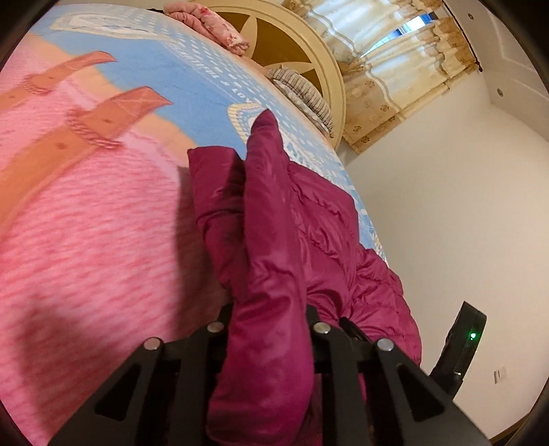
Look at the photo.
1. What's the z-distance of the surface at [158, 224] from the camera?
About 4.8 in.
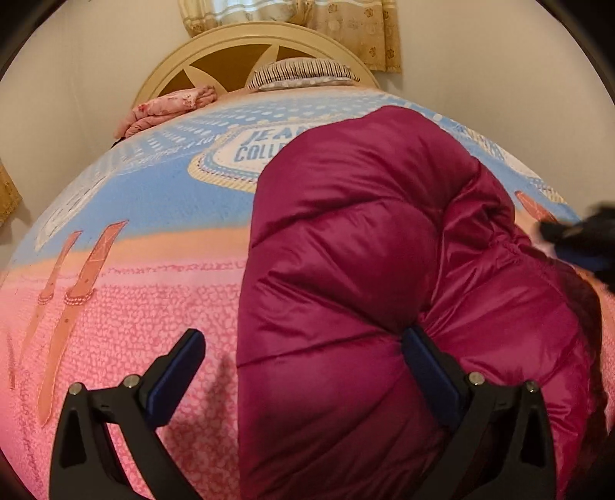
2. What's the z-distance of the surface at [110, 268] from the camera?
About 7.5 in.
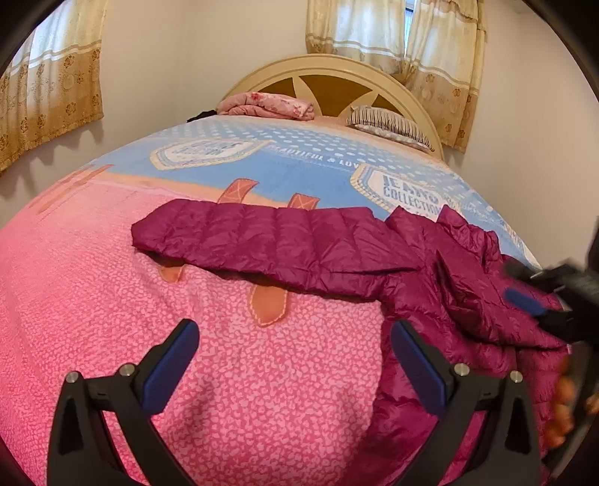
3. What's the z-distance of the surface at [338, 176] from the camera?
About 20.2 in.
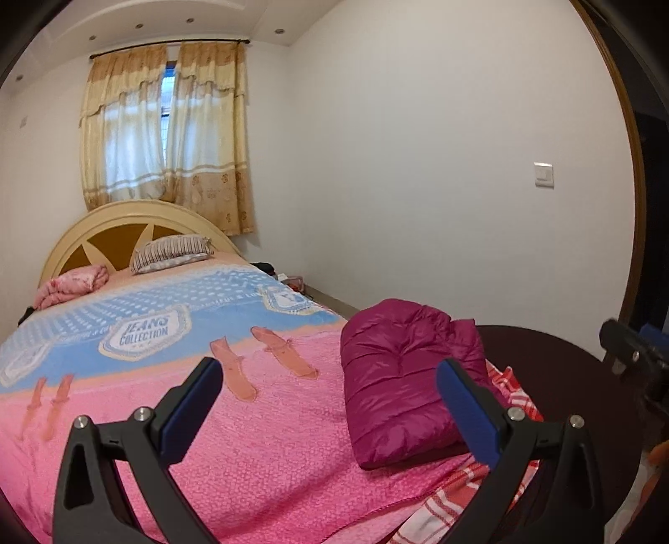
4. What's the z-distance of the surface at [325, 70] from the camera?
About 59.1 in.
